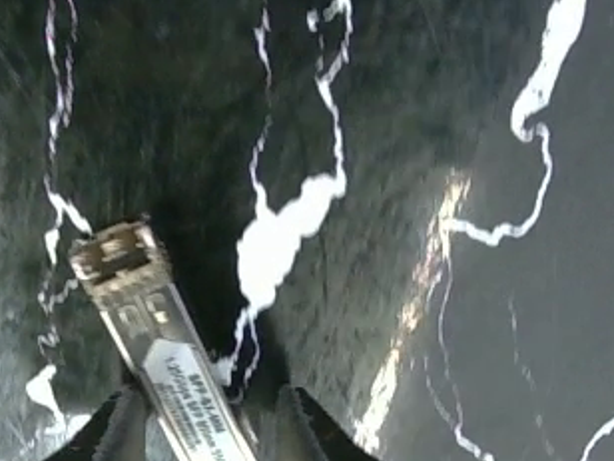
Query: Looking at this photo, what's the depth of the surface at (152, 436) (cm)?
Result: 15.0 centimetres.
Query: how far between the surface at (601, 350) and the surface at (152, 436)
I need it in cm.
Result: 9.2 centimetres.
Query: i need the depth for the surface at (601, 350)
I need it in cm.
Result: 16.2 centimetres.
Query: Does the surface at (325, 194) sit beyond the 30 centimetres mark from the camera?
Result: No.
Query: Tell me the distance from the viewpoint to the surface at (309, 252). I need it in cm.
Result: 14.5 centimetres.
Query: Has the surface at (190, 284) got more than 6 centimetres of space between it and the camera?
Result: Yes.
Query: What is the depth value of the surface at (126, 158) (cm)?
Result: 13.4 centimetres.
